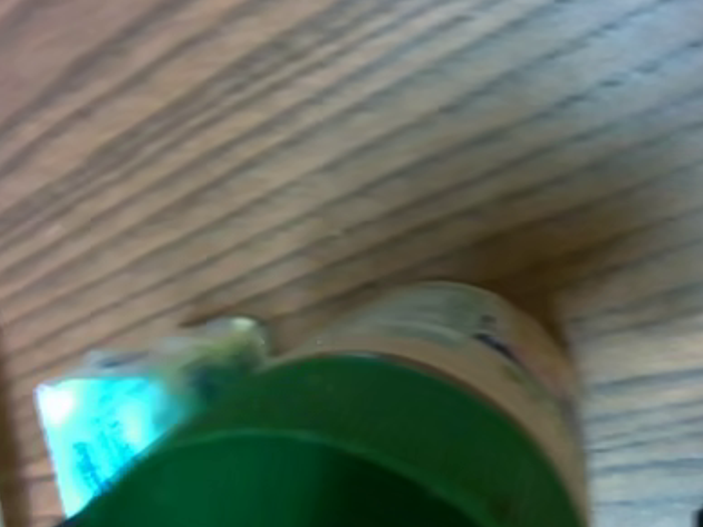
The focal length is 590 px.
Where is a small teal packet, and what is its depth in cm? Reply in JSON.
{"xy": [109, 406], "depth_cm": 10.6}
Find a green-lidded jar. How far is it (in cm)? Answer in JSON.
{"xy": [356, 511], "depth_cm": 6.0}
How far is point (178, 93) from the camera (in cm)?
14.2
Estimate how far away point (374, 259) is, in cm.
14.1
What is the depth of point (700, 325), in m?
0.13
